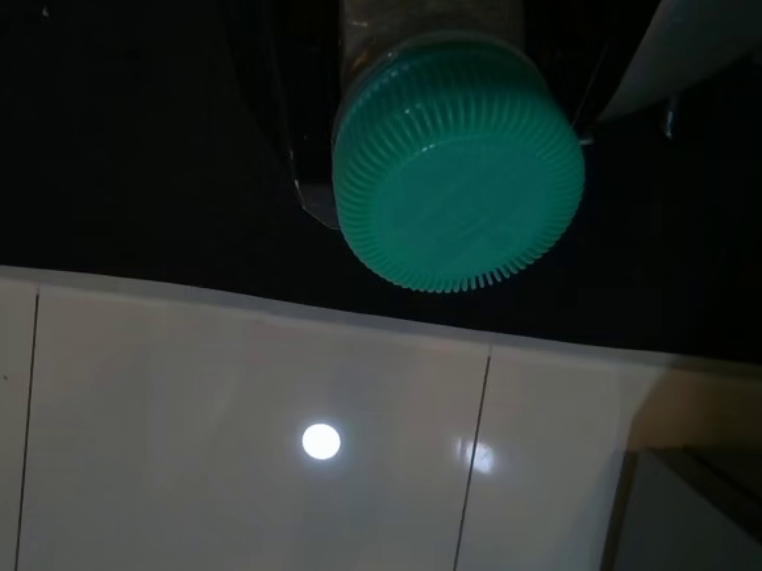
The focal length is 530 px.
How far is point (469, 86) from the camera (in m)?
0.06
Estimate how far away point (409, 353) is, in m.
0.48
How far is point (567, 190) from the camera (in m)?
0.07
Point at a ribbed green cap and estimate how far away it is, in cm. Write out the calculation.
Pixel: (459, 161)
Opposite edges: (335, 186), (577, 145)
Apparent size = √((577 − 335)² + (186 − 145)²) = 245 px
Actual size ≈ 3.1 cm
Distance = focal length × actual size ÷ apparent size = 530 × 3.1 ÷ 245 = 6.7 cm
